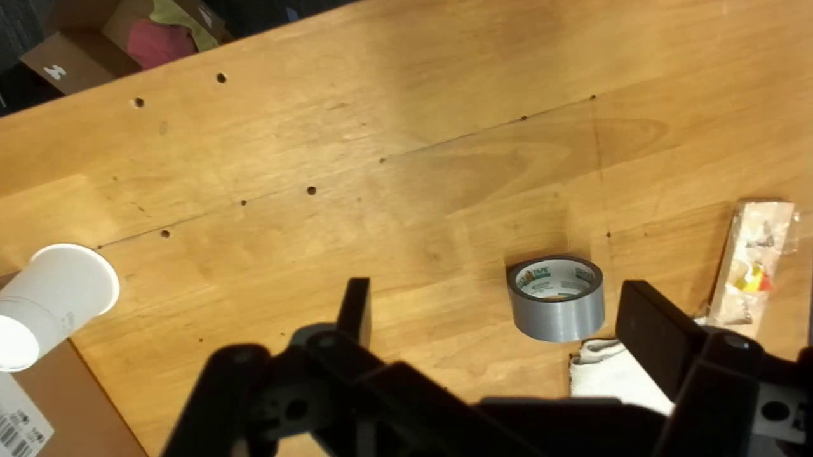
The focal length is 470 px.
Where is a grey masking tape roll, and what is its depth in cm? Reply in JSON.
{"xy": [554, 281], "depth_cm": 49.2}
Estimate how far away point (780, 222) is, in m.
0.500
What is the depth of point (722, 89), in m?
0.456
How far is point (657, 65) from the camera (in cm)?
44.3
